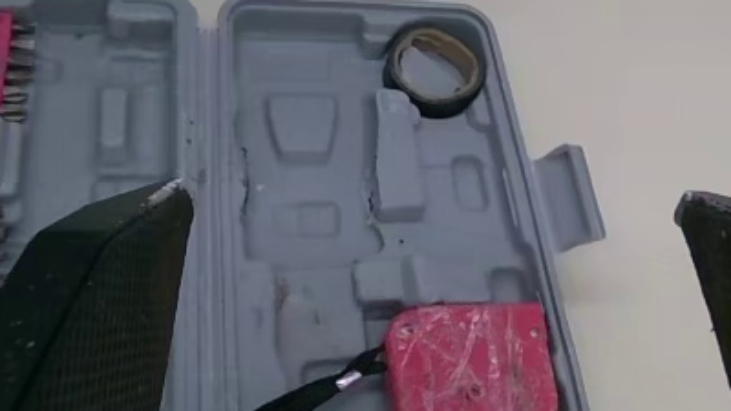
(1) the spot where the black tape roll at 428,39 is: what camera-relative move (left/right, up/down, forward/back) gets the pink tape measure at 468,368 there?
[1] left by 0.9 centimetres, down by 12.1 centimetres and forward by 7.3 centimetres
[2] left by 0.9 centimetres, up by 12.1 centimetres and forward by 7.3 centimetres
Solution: 2
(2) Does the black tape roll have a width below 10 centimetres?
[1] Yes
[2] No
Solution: 1
